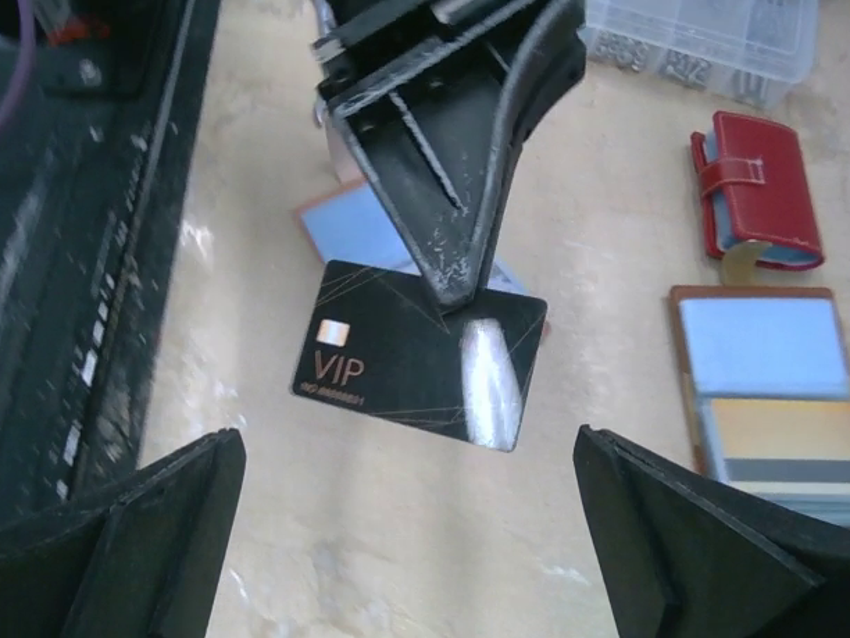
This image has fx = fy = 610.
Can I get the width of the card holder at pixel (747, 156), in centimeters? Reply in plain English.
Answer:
The real width of the card holder at pixel (747, 156) is roughly 6.9 cm.
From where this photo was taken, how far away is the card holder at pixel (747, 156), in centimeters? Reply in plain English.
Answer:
Seen from the camera, the card holder at pixel (747, 156) lies at a depth of 40.0 cm.
